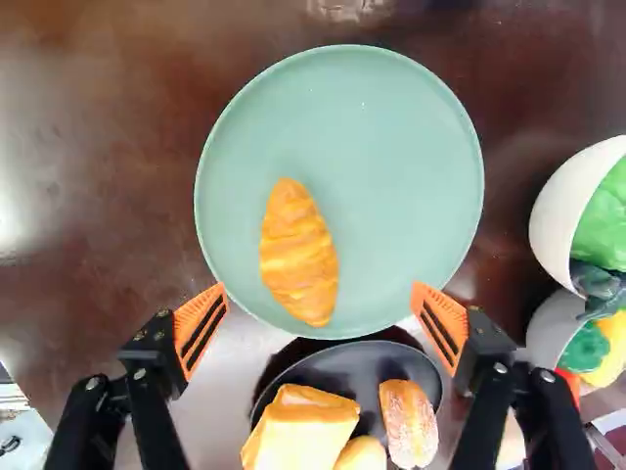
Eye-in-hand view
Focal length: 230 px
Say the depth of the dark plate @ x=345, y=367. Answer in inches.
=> approximately 11.3 in
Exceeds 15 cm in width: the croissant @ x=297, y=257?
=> no
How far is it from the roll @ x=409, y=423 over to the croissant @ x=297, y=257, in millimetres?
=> approximately 241 mm
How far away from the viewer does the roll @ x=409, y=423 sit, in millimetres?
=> approximately 264 mm
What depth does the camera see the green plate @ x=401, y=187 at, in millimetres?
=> approximately 216 mm
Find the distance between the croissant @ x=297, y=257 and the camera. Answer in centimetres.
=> approximately 18.5 cm
